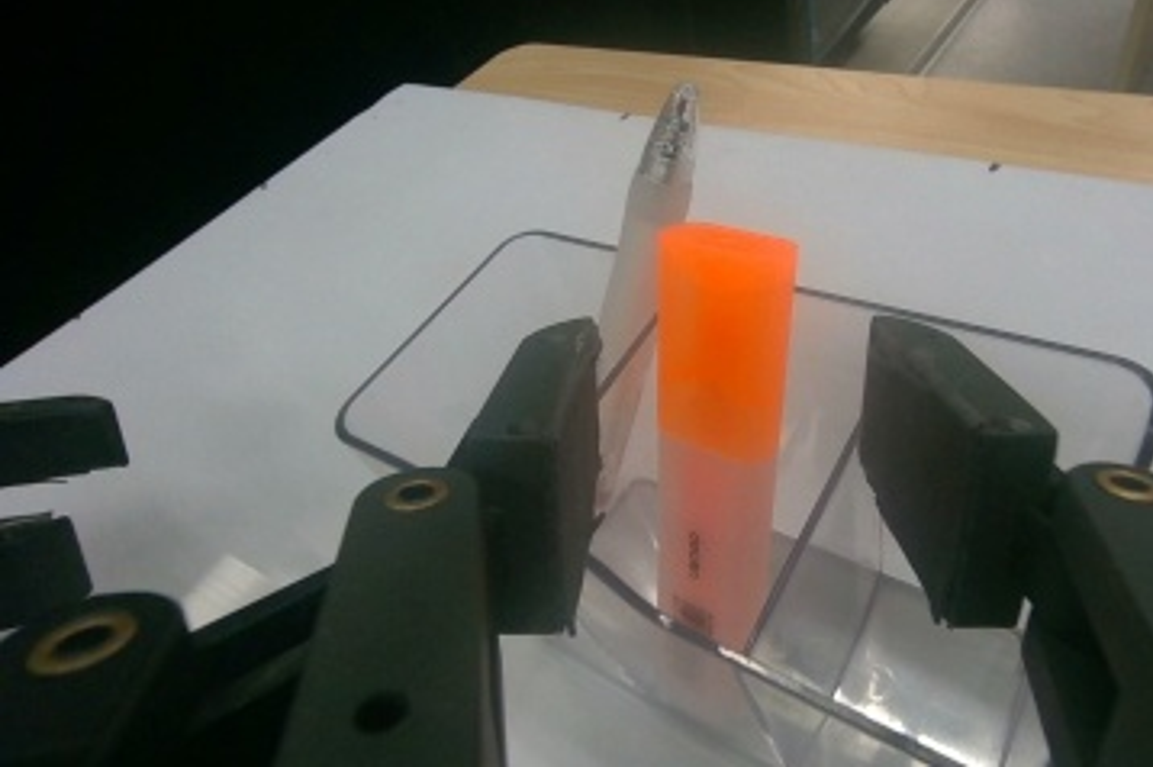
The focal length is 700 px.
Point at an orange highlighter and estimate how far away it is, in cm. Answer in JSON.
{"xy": [726, 269], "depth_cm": 11.7}
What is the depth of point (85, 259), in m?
0.54
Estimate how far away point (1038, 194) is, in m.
0.28
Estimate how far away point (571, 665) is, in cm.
19.5
